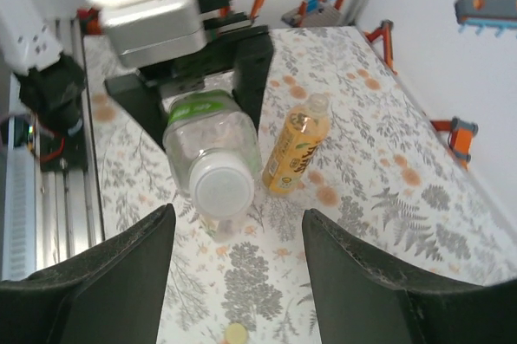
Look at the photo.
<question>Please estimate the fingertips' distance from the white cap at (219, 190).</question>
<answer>roughly 22 mm</answer>
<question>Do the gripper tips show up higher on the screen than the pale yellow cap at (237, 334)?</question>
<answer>Yes.</answer>
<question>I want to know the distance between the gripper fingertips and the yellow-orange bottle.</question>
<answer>It measures 338 mm.</answer>
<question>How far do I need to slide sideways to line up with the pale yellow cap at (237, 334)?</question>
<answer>Best guess: 5 mm to the left.</answer>
